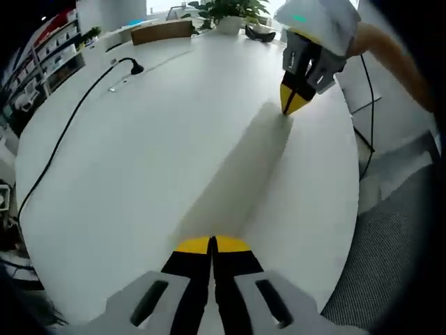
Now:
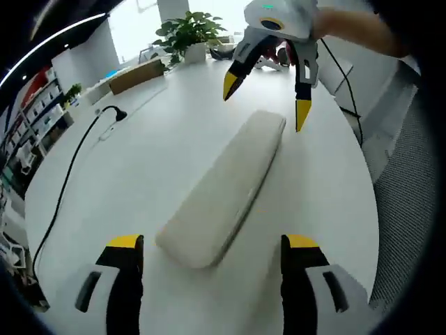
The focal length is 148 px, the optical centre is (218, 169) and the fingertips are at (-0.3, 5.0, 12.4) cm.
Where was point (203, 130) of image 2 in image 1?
[221, 109]
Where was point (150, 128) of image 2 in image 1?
[165, 91]
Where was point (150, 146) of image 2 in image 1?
[163, 112]
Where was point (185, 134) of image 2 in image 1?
[202, 108]
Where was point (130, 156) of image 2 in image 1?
[139, 118]
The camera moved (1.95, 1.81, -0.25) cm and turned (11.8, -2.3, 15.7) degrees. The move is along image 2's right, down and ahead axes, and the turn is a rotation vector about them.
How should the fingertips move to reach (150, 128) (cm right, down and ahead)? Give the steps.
Match in image 1: (165, 91)
Lens distortion: too large to triangulate
Estimated depth ≈ 28.1 cm
Right of the camera ≈ -14.4 cm
Down from the camera ≈ -8.7 cm
Offset = (right, down, depth) − fingertips = (-14.4, -8.7, 28.1) − (-0.3, 5.0, 12.4) = (-14.1, -13.7, 15.7) cm
Between the fingers? no
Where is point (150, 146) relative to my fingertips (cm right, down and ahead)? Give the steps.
Match in image 1: (163, 112)
Lens distortion: too large to triangulate
Estimated depth ≈ 24.1 cm
Right of the camera ≈ -11.9 cm
Down from the camera ≈ -3.9 cm
Offset = (right, down, depth) − fingertips = (-11.9, -3.9, 24.1) − (-0.3, 5.0, 12.4) = (-11.6, -8.9, 11.7) cm
Between the fingers? no
